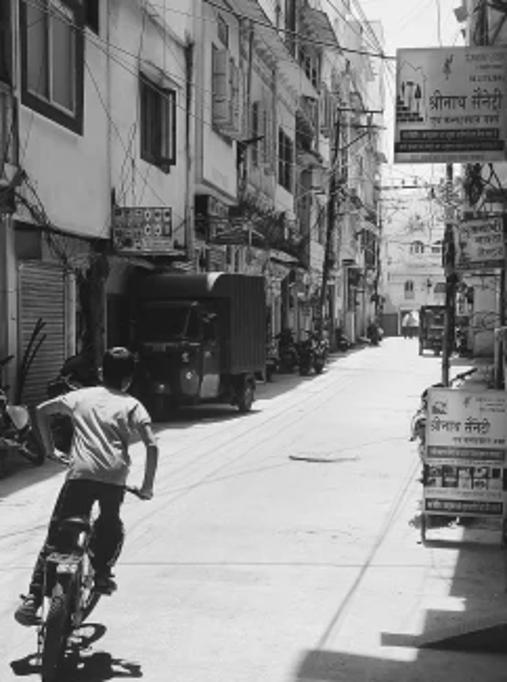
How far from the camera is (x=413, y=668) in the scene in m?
6.42

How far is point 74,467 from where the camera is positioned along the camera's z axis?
650 centimetres

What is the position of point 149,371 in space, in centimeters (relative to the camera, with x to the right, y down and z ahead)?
(-188, 57, 2076)

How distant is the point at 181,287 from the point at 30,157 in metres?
6.54

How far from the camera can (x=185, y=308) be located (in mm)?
21494

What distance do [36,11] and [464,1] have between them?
9.21 m

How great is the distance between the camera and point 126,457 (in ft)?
21.6

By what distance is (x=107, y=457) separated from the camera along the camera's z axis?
6403mm

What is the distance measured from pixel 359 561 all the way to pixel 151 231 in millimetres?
11239

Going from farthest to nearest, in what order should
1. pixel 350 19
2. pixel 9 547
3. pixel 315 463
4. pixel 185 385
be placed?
pixel 350 19 → pixel 185 385 → pixel 315 463 → pixel 9 547

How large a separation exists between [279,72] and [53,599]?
3251 cm

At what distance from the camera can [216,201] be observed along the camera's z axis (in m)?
28.2

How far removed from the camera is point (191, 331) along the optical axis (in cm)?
2136

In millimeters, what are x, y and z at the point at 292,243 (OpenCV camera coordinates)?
(1284, -3141, 37312)

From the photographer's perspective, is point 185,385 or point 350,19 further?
point 350,19

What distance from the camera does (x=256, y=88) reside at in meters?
34.0

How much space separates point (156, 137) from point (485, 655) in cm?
1749

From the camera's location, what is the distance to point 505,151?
10883 millimetres

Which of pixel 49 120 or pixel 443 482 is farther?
pixel 49 120

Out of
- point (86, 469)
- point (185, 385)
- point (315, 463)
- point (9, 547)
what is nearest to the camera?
point (86, 469)

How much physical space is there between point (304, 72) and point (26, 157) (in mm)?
26206

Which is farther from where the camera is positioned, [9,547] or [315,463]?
[315,463]

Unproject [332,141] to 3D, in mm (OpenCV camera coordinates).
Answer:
(3633, -9104, 52669)
